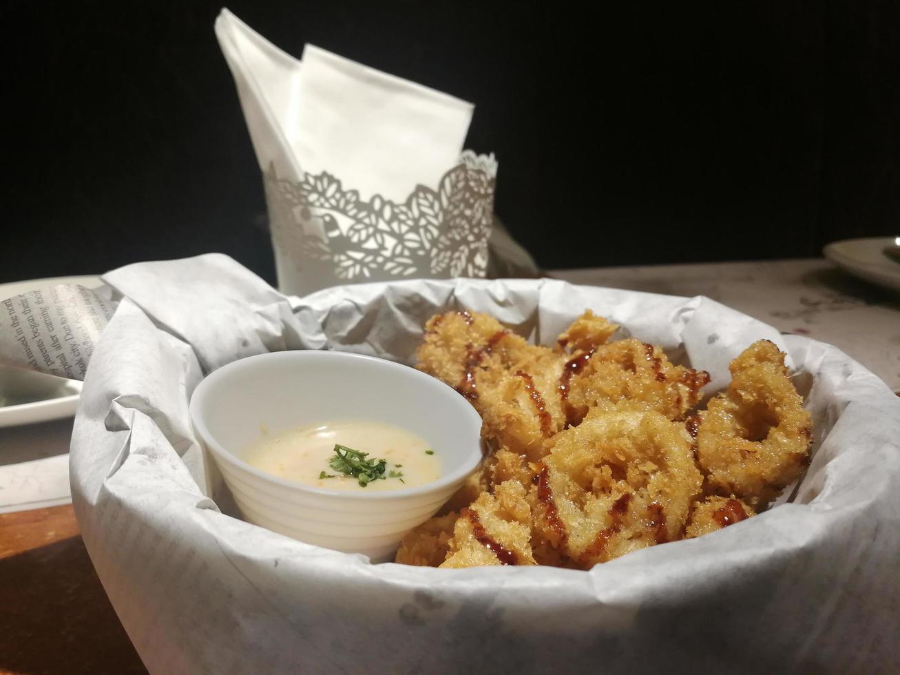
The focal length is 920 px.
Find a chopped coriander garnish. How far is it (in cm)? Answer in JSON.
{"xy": [357, 464], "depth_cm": 26.6}
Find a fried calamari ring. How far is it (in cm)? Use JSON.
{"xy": [615, 483], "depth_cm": 23.8}
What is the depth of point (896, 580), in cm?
20.1
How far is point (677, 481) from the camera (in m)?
0.235
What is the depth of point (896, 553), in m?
0.200
